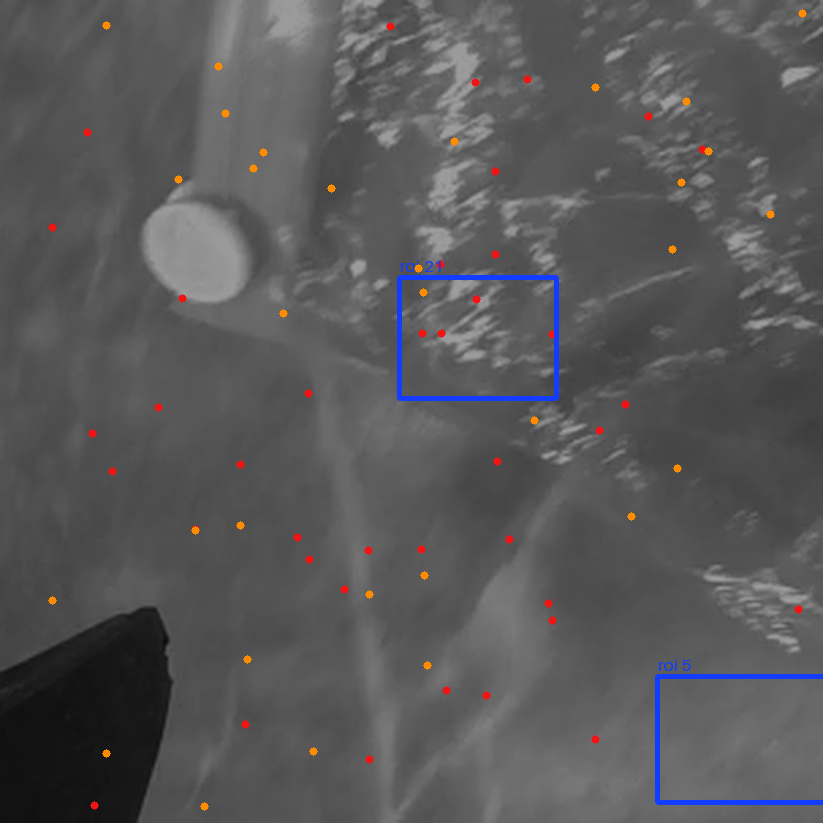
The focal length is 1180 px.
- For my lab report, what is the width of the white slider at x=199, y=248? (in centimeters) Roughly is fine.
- Around 2 cm, I'd say.
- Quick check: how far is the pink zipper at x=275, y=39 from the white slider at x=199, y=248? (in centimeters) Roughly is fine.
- Straight line: 3 cm.
